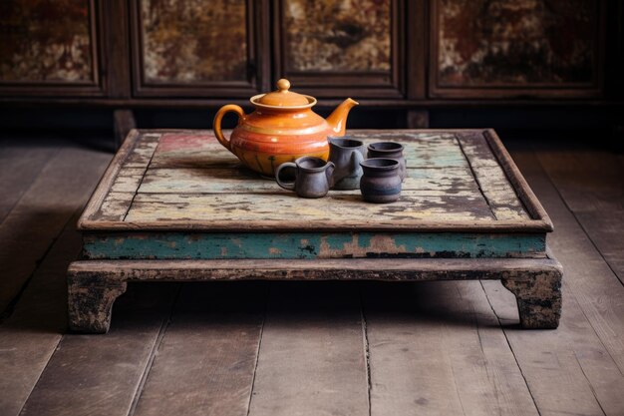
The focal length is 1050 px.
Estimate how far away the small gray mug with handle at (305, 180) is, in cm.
238.1
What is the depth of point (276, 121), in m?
2.553
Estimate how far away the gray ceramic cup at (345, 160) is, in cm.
245.3
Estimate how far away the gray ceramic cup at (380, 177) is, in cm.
233.8
